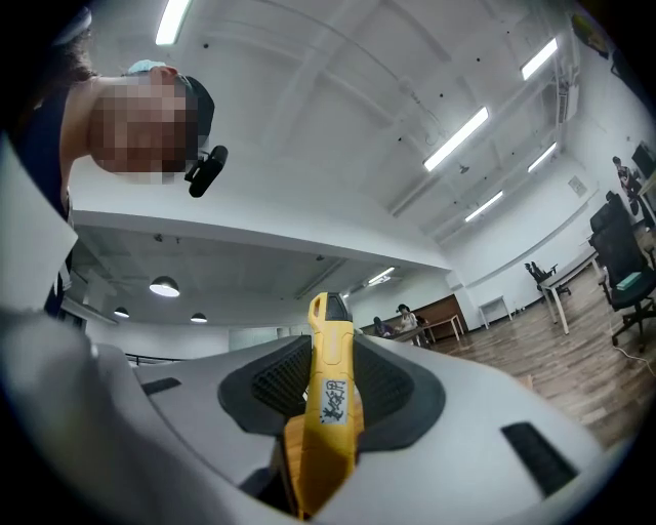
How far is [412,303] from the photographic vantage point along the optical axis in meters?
5.922

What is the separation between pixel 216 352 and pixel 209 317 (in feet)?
4.971

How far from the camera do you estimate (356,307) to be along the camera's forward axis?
823.1cm

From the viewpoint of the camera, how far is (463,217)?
4.009 m

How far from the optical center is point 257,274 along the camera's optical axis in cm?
496.5

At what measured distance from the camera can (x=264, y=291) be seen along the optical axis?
6.272 m

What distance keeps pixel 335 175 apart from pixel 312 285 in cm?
453.1

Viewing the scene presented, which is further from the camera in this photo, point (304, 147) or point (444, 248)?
point (444, 248)

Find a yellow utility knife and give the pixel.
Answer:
(331, 395)

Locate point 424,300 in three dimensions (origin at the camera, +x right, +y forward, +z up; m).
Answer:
(3.780, 5.537, -1.620)

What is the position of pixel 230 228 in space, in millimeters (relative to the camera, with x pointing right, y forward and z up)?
(-862, 1189, 279)

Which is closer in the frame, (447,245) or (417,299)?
(447,245)

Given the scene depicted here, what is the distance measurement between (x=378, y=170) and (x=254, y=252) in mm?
3604

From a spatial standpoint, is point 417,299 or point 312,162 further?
point 417,299

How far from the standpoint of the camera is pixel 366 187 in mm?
2983

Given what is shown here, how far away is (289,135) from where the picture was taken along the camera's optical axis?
6.356 feet

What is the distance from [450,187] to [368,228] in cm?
277.3

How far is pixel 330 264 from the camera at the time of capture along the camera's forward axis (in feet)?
17.639
